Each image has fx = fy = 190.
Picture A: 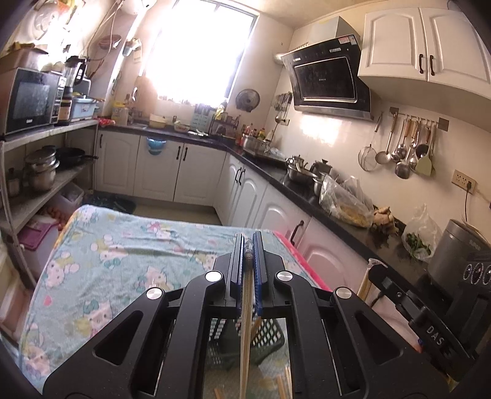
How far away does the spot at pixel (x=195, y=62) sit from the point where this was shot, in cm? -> 179.2 cm
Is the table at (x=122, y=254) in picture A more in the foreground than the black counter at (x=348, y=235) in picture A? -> yes
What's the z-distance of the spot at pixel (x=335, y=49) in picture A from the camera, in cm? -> 85.3 cm
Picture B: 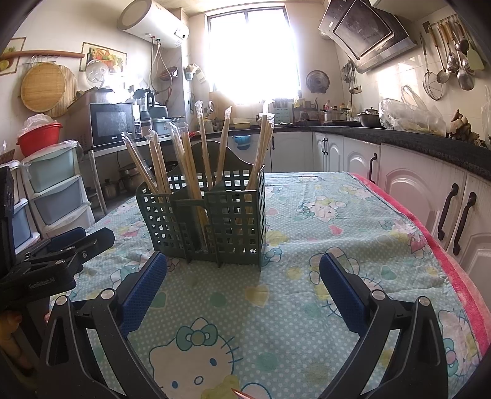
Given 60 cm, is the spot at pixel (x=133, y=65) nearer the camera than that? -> no
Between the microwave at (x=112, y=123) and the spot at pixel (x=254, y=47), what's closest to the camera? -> the microwave at (x=112, y=123)
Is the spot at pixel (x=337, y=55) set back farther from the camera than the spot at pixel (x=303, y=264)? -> yes
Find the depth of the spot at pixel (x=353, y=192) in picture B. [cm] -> 45.5 cm
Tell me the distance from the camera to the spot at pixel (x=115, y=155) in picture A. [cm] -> 135.9 cm
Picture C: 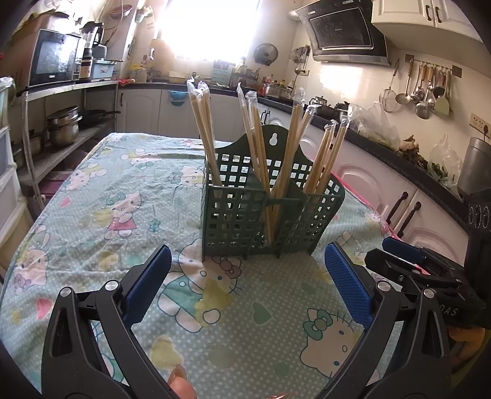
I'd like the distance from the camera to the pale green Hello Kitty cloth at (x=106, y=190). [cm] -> 28.1 cm
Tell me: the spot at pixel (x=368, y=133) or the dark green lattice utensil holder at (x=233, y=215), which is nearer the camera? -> the dark green lattice utensil holder at (x=233, y=215)
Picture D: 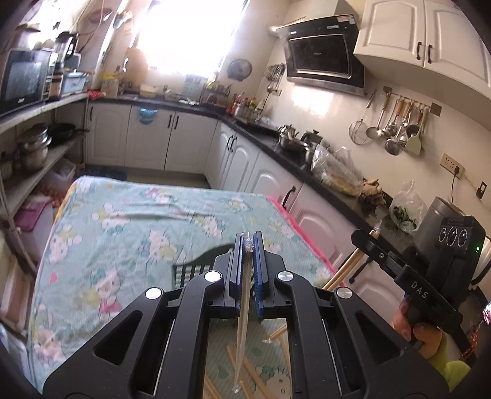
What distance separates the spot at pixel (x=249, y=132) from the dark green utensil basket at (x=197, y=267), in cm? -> 105.3 cm
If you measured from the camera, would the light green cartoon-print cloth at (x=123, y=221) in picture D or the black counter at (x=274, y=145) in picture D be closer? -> the light green cartoon-print cloth
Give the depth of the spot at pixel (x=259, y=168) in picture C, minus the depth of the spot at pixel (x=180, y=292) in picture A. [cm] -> 15.8 cm
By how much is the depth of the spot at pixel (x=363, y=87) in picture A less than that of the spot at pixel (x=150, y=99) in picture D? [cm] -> 63.1 cm
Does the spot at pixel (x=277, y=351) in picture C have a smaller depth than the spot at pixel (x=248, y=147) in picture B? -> yes
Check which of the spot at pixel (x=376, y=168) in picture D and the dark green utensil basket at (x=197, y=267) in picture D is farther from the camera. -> the spot at pixel (x=376, y=168) in picture D
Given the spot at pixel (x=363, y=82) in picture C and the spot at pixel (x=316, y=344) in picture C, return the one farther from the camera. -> the spot at pixel (x=363, y=82) in picture C
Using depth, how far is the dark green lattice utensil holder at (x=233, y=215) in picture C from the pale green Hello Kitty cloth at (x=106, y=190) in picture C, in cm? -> 25.5 cm
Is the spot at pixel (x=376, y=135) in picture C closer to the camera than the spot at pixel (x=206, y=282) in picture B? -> no
